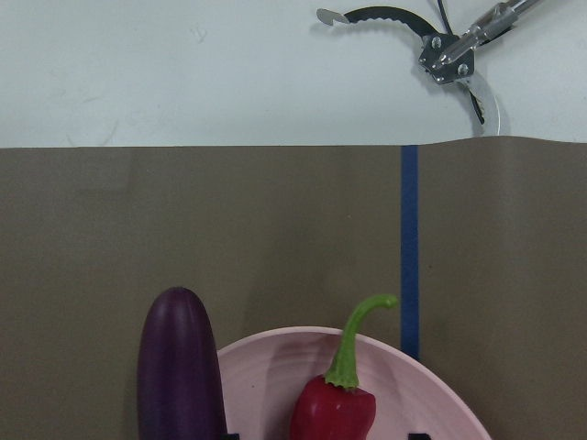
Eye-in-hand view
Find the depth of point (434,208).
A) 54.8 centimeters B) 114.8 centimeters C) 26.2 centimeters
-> C
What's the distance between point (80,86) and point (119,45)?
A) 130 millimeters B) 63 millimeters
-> B
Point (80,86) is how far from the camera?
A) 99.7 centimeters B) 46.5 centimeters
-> B
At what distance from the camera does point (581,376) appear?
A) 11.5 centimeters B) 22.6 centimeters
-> B
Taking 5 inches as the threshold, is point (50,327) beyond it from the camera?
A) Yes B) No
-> A
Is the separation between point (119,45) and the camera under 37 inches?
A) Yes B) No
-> A
